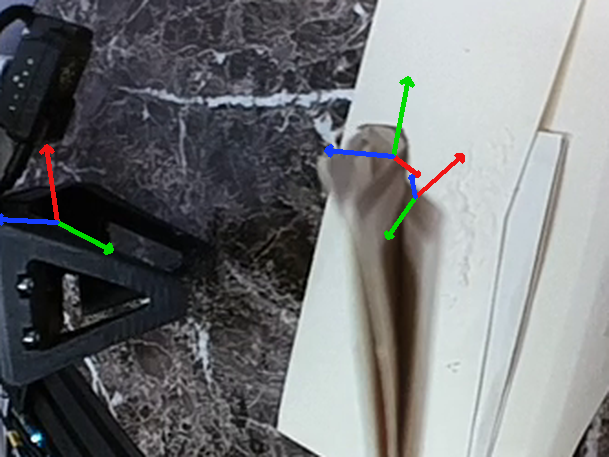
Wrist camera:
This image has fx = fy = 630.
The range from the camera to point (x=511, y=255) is 0.198 m.
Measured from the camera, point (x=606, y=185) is 0.178 m away.
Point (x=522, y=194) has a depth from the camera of 0.198 m.
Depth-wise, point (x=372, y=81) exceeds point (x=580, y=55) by 0.061 m.
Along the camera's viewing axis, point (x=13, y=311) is 0.230 m out.
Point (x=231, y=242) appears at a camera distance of 0.300 m.
